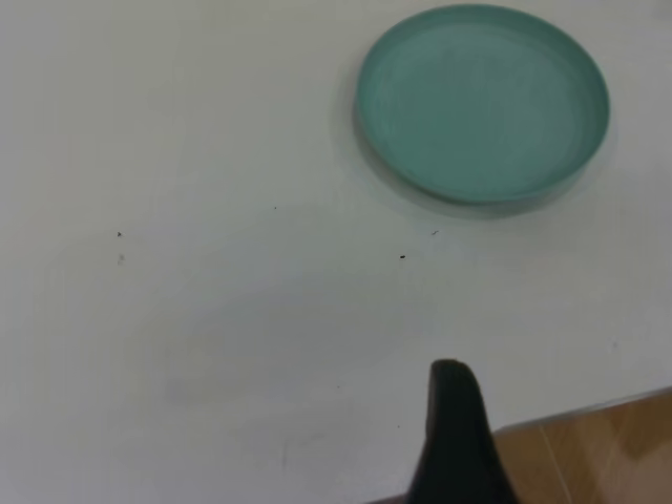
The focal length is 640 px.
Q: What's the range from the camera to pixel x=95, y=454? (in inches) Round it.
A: 16in.
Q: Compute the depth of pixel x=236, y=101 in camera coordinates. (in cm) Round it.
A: 53cm.
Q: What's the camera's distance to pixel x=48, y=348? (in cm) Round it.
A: 44cm.
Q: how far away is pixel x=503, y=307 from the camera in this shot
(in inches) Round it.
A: 18in.
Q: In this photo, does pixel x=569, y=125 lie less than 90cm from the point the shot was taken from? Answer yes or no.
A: Yes.
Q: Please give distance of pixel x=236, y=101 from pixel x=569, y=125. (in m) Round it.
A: 0.27m.
